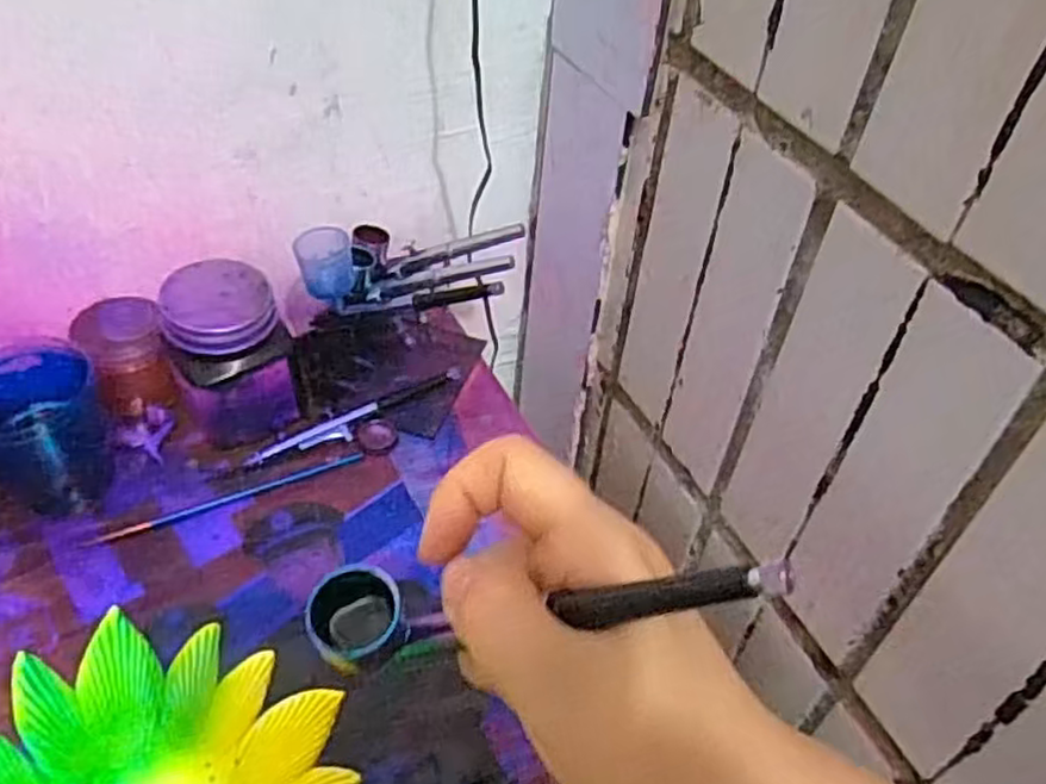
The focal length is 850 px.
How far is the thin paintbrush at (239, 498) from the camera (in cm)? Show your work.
Opposite edges: (88, 544), (362, 456)
Physical size parallel to the image plane ≈ 17.1 cm
Apparent size = √((362 − 88)² + (544 − 456)²) = 288 px
Depth = focal length × physical size / apparent size = 850 × 17.1 / 288 = 50.5 cm
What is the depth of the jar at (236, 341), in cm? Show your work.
Opposite edges: (200, 260), (264, 439)
Physical size parallel to the image plane ≈ 11.6 cm
Apparent size = √((264 − 200)² + (439 − 260)²) = 190 px
Depth = focal length × physical size / apparent size = 850 × 11.6 / 190 = 51.9 cm
